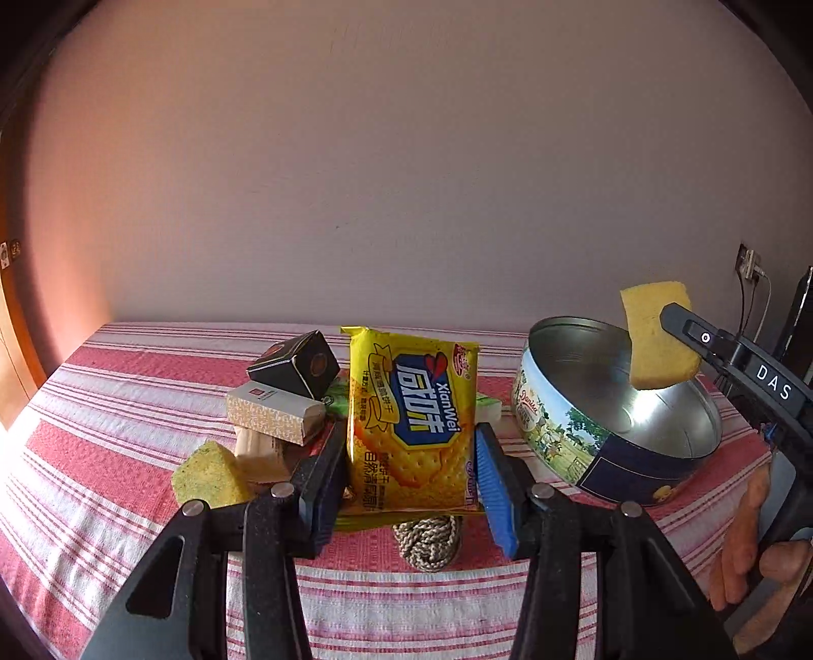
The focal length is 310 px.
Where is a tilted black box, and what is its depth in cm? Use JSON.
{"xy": [295, 363], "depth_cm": 23.8}
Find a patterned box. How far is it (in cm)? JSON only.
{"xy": [272, 414], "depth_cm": 21.4}
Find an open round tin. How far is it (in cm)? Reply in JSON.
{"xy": [585, 427], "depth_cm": 20.7}
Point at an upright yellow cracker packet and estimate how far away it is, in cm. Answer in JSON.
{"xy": [413, 417], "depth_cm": 10.1}
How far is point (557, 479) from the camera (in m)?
0.233
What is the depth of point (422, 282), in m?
0.417
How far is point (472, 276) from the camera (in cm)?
41.7
